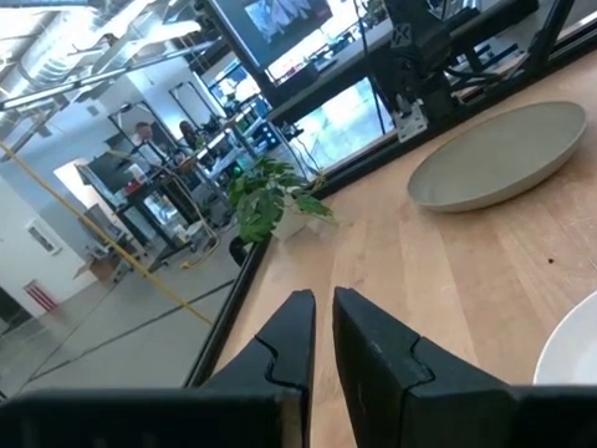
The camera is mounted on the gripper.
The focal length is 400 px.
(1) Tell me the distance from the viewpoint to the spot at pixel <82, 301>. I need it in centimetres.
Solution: Depth: 410.0cm.
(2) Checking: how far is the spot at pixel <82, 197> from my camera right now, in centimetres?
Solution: That's 392.9cm.
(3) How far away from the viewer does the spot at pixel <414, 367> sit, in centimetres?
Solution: 6.3cm from the camera.
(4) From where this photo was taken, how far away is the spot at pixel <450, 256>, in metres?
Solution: 0.378m, roughly.
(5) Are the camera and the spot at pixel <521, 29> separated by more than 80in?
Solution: nope
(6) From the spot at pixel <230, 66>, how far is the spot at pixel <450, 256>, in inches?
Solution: About 157.1in.
